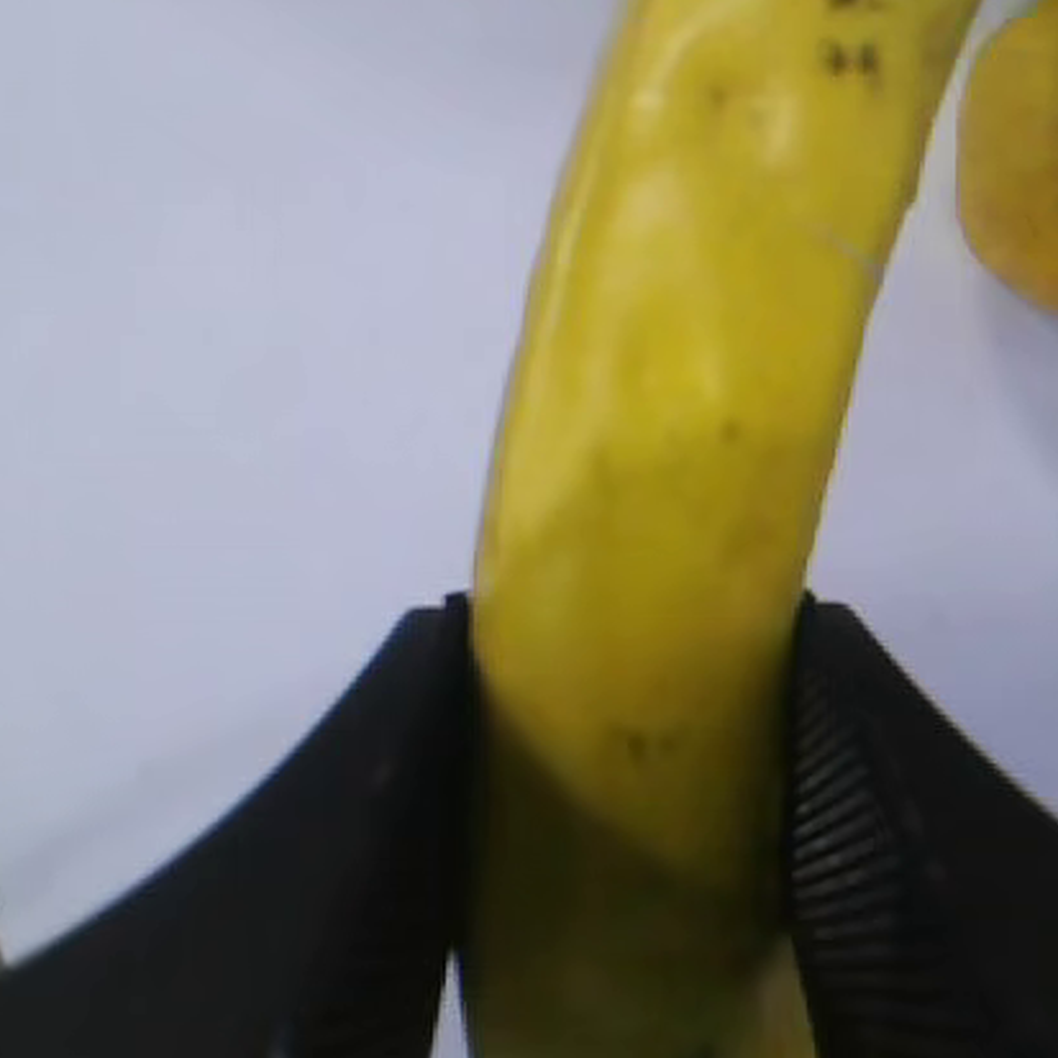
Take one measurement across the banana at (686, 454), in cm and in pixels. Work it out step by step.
Physical size ≈ 2.9 cm
Edges: (504, 419), (825, 482)
Size in pixels = √((825 - 504)² + (482 - 419)²) = 327 px
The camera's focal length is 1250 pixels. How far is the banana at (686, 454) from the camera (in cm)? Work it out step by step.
Distance from the camera = focal length · physical size / size in pixels = 1250 · 2.9 / 327 = 11.1 cm
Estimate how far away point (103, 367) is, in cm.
29.0
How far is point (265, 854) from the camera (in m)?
0.077
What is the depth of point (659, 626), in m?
0.104
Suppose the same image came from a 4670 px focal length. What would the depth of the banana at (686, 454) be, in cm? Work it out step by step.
Distance from the camera = focal length · physical size / size in pixels = 4670 · 2.9 / 327 = 41.4 cm
